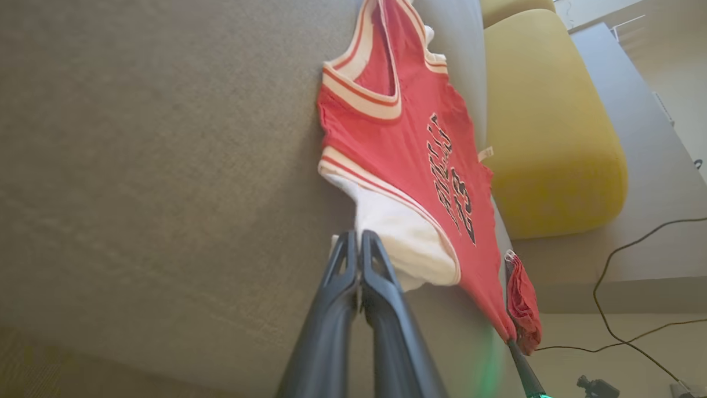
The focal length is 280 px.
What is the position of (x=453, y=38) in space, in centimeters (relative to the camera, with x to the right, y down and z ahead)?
(24.9, -40.1, 71.5)

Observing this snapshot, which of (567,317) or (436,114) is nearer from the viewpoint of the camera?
(436,114)

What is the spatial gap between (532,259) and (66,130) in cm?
111.5

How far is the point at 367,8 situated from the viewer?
11.27 inches

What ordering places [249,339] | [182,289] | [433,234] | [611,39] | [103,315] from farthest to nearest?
[611,39] > [433,234] > [249,339] > [182,289] > [103,315]

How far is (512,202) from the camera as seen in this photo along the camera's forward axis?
86.8 centimetres

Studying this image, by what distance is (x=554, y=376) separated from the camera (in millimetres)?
844

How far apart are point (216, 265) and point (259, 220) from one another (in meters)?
0.035

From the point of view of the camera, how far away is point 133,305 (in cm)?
12.6

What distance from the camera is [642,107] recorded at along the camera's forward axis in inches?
41.06

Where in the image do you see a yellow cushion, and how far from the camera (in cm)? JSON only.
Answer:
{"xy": [543, 126], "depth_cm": 86.2}

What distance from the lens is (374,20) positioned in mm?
290

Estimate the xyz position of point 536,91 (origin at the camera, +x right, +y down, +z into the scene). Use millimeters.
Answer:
(637, -373, 978)

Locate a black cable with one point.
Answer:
(614, 252)

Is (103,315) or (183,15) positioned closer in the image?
(103,315)

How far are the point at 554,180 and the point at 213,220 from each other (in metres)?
0.900

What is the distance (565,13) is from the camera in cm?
173.2

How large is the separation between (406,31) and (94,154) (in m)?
0.325

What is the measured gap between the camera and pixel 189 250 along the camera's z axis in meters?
0.147
